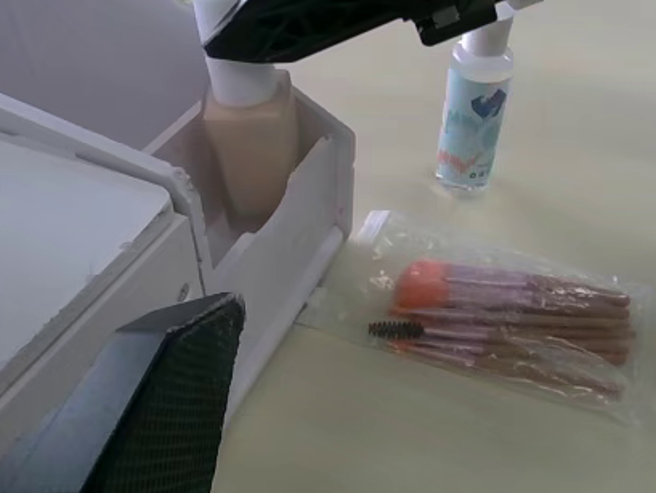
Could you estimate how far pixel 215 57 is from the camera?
22.3 cm

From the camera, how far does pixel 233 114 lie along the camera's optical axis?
240mm

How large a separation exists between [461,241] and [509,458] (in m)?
0.118

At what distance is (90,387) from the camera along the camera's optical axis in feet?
0.231

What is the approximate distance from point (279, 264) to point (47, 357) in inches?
4.97

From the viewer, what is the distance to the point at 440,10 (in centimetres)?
20.9

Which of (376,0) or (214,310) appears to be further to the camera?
(376,0)

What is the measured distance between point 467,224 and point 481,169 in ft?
0.103

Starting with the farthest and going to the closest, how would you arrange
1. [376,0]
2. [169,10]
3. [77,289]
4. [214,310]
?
[169,10] → [376,0] → [77,289] → [214,310]

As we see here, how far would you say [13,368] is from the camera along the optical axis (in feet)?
0.433

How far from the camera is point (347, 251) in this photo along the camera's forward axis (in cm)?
31.2

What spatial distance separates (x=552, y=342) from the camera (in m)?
0.265

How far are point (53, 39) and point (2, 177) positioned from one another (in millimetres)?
137

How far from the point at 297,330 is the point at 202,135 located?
0.092m

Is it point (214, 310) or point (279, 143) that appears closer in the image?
point (214, 310)

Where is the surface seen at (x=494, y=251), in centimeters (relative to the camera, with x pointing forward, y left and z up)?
(31.1, -8.4, -0.2)

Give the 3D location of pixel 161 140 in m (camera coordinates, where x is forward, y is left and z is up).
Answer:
(0.235, 0.060, 0.038)

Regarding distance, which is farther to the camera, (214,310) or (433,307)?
(433,307)

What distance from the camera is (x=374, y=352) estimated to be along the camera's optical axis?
0.888 ft

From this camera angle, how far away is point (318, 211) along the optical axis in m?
0.279

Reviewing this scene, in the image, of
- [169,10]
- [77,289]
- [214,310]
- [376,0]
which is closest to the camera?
[214,310]

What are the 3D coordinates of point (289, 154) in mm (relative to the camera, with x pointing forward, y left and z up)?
(266, 16, 38)

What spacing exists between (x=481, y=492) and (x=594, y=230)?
16.1cm
